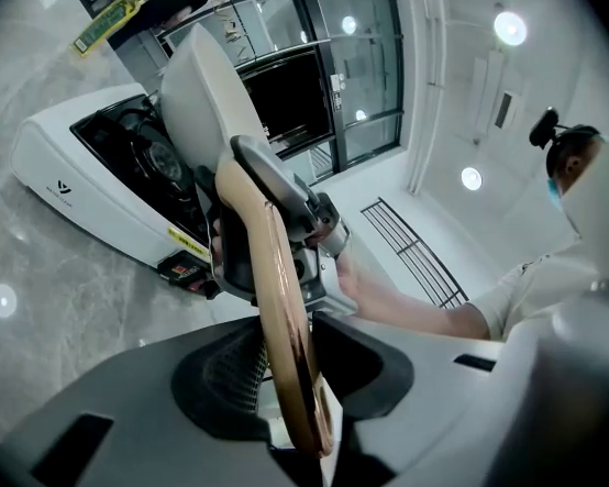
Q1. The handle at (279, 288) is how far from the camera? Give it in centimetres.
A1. approximately 8.5cm

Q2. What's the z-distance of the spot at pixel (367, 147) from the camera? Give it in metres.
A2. approximately 3.037m

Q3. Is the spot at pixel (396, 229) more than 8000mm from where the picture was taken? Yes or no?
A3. no

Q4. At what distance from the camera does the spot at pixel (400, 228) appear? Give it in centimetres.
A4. approximately 330.8cm

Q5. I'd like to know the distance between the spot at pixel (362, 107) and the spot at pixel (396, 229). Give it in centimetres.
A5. approximately 249.0cm

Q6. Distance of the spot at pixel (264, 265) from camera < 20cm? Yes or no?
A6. yes

